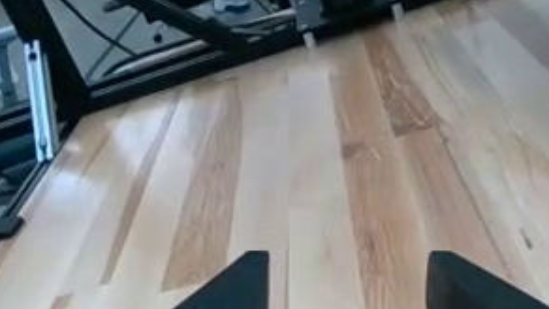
The depth of the point at [119, 106] is 77.1 cm.
Relative to the camera, the point at [350, 251] sits at a depth of 37.3 cm.
The depth at the point at [384, 51] is 63.8 cm.
